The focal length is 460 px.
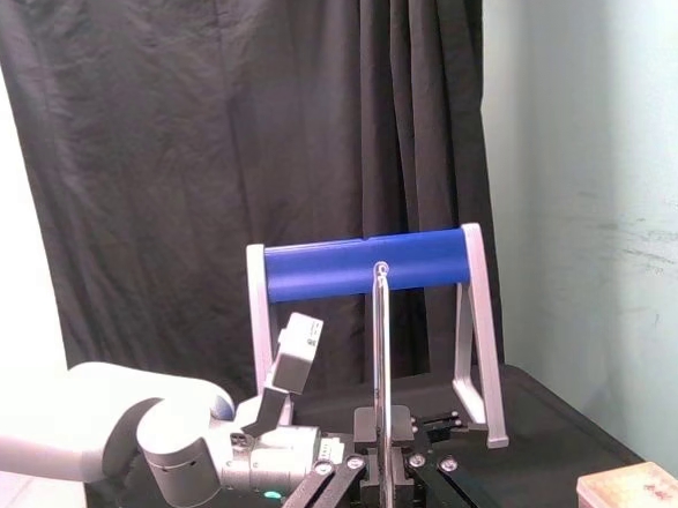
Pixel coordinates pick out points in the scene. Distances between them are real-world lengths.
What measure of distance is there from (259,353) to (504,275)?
102.9 centimetres

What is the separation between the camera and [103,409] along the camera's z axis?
1.282ft

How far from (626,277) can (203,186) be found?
106.7 centimetres

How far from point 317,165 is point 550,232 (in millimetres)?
620

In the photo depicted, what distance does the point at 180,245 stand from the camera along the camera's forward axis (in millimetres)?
1343

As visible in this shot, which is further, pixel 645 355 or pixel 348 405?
pixel 645 355

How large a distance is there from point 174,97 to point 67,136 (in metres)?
0.37

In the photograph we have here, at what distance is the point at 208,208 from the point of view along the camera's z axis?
1306 mm

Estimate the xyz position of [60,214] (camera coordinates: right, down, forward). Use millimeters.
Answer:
(-852, -122, 1413)

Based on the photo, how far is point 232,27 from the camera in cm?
121.4

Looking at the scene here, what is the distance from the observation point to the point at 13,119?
1371 mm

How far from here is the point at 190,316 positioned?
4.505 ft

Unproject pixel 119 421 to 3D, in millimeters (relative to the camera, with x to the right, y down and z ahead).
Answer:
(-187, 144, 391)

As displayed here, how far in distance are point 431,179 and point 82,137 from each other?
1054mm

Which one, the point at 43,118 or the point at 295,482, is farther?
the point at 43,118

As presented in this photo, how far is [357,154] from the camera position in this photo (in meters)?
1.16

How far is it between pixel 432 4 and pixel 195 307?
3.322 ft

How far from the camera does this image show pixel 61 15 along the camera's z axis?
130.7cm

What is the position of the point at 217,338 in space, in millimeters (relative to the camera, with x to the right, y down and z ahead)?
(-360, 253, 1366)

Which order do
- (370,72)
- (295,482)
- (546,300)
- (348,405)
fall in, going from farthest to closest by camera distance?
1. (546,300)
2. (370,72)
3. (348,405)
4. (295,482)

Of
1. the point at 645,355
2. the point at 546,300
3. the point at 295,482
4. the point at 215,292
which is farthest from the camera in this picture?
the point at 215,292

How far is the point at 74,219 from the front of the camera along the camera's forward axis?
4.595ft
